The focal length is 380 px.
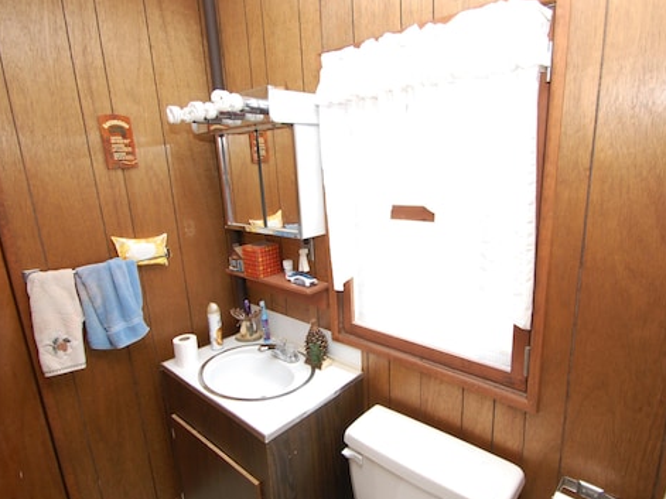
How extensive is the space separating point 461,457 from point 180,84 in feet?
5.96

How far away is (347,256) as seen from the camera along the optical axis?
140 cm

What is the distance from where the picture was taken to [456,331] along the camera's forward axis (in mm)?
1199

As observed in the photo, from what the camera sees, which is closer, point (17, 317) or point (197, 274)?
point (17, 317)

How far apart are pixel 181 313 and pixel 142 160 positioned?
698 mm

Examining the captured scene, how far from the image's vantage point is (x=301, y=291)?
1.52 meters

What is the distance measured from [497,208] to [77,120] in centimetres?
152

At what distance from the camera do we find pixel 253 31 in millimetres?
1618

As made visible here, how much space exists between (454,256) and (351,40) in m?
0.80

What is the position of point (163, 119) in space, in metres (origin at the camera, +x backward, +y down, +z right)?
(-1.69, -0.55, -0.72)

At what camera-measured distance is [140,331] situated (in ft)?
5.27

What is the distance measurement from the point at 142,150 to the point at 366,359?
1.27 meters

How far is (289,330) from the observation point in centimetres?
180

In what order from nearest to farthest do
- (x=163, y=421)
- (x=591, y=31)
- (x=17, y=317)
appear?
1. (x=591, y=31)
2. (x=17, y=317)
3. (x=163, y=421)

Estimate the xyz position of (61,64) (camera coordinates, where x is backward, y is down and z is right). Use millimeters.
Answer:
(-1455, -658, -965)

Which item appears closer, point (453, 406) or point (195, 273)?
point (453, 406)

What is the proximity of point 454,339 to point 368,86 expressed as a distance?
0.84m

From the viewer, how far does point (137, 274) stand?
1654 millimetres

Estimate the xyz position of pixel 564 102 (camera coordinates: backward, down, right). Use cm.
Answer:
(-90, -35, 56)

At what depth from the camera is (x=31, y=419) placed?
4.82 feet

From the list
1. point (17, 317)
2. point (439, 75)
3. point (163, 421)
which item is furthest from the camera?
point (163, 421)

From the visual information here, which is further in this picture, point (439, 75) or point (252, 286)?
point (252, 286)

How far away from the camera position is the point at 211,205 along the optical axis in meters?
1.88
